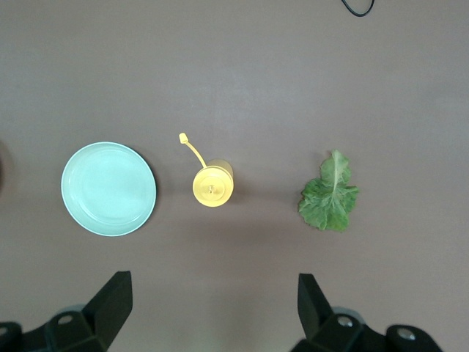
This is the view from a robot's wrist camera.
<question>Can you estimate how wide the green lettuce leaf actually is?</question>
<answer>10.6 centimeters</answer>
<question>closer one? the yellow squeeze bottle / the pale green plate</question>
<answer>the yellow squeeze bottle</answer>
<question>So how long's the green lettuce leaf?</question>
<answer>16.1 centimeters</answer>
